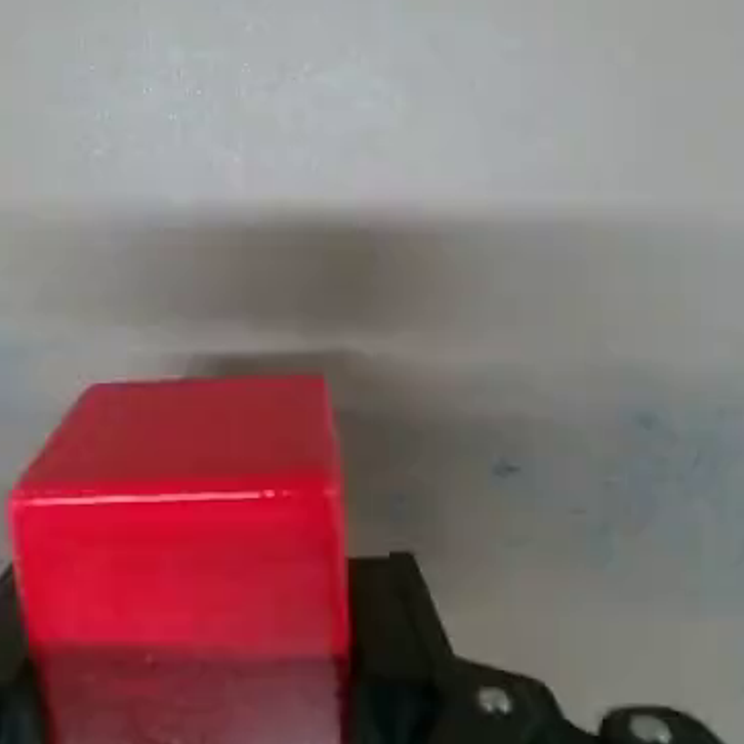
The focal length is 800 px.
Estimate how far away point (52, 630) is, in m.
0.113
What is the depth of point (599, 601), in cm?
22.9
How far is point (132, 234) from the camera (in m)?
0.218
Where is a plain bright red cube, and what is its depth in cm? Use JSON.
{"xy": [179, 525], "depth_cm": 11.0}
